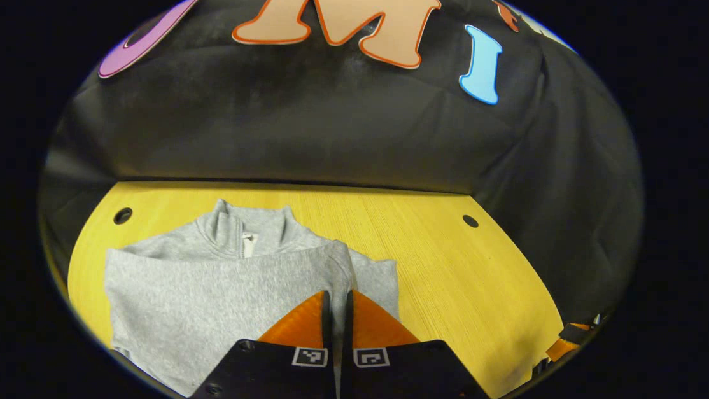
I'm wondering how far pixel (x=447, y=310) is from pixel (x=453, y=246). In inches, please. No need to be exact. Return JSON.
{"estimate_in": 7}
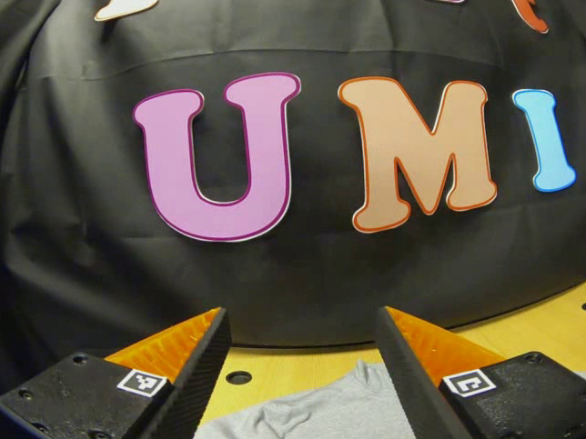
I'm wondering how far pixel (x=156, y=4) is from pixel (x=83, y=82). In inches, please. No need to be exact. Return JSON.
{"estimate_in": 10}
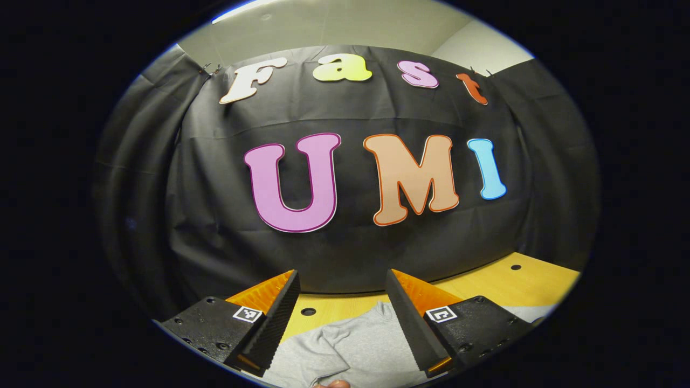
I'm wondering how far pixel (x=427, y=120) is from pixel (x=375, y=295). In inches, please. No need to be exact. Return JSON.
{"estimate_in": 29}
